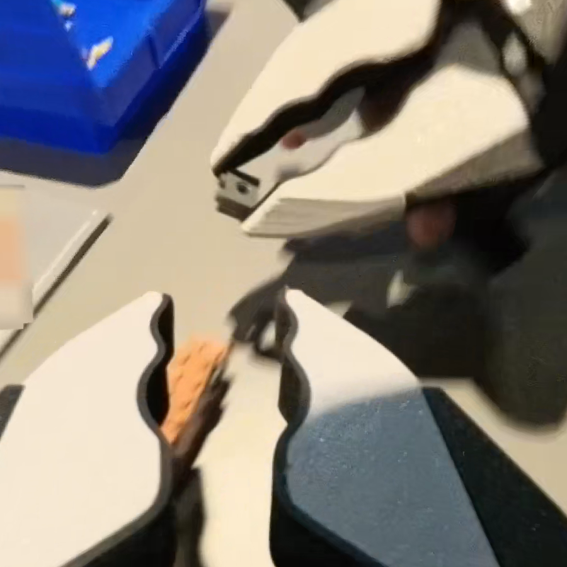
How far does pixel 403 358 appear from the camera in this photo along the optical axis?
0.235 m

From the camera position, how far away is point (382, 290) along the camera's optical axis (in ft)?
0.849

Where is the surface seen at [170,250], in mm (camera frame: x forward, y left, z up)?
(269, 62, 16)

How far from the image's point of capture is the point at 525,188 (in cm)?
17.0

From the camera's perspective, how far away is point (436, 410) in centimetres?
9.0

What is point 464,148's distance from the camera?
168mm

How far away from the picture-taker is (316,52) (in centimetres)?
18.3

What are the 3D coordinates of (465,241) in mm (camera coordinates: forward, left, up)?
(201, -66, 13)

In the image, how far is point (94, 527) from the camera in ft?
0.203

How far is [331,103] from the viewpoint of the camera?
0.632 ft

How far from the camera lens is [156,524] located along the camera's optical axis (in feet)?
0.214
